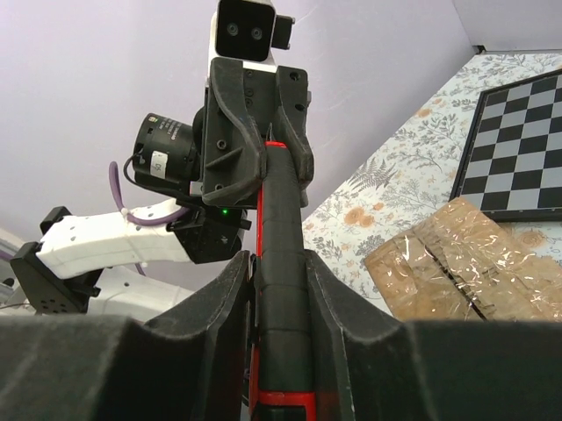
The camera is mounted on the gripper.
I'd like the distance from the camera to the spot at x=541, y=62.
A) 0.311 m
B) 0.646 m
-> B)
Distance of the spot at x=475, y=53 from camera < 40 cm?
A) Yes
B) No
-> B)
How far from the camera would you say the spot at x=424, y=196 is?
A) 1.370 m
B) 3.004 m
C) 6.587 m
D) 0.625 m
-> D)
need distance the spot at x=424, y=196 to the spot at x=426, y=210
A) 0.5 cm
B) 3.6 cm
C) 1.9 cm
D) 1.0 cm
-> B)
